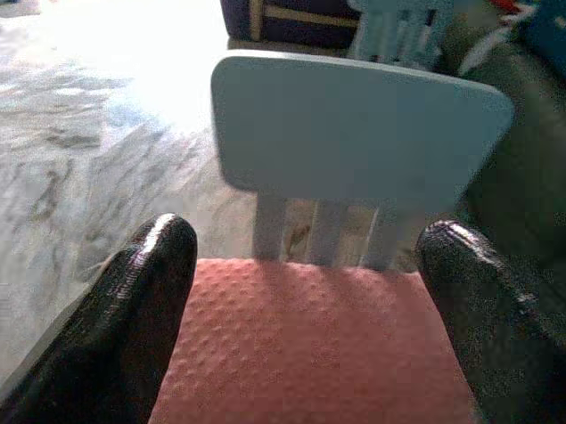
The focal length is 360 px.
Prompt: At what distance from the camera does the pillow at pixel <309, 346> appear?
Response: The camera is 476 millimeters from the pillow at pixel <309, 346>.

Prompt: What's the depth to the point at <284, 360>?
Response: Roughly 465 millimeters.

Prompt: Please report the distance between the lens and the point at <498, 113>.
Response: That's 442 millimeters.

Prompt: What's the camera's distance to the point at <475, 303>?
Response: Its depth is about 78 millimeters.

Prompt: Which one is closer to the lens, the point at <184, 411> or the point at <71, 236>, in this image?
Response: The point at <184, 411> is closer to the camera.

